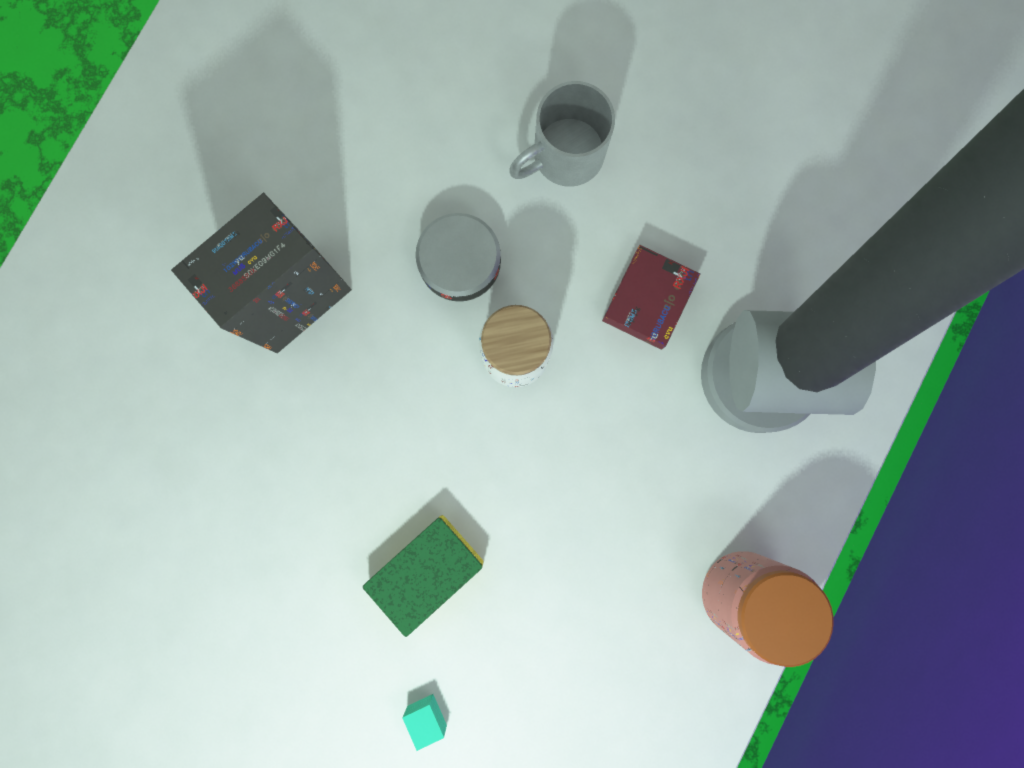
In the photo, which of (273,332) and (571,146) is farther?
(571,146)

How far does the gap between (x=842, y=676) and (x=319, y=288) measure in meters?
1.17

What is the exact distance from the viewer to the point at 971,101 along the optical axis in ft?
2.79

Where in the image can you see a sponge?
(423, 575)

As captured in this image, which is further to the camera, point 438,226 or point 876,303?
point 438,226

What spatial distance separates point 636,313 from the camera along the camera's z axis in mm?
801

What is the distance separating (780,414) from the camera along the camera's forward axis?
78.4 cm

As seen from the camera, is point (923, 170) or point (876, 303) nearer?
point (876, 303)

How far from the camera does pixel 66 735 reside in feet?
2.59

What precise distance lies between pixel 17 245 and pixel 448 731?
2.179 ft

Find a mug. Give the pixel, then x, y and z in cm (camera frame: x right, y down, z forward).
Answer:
(572, 131), at (6.3, -26.5, 84.2)

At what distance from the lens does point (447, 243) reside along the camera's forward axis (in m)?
0.80

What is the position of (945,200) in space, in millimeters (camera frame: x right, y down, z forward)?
(220, -93, 407)

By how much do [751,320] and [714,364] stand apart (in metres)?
0.11

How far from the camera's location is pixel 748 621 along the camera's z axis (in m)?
0.67

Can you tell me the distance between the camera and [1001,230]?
1.259 feet

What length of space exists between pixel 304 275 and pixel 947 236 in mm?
497

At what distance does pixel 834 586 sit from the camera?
5.088 ft

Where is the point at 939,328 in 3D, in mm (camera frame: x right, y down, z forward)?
(440, -57, 827)
